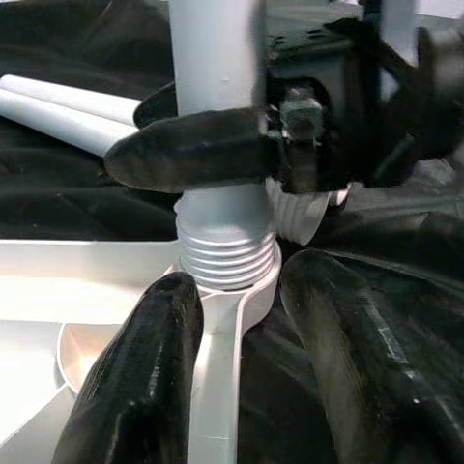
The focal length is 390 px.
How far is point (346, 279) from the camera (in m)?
0.08
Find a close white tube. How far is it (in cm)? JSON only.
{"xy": [90, 132], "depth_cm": 30.8}
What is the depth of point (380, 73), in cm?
12.7
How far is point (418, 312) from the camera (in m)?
0.21
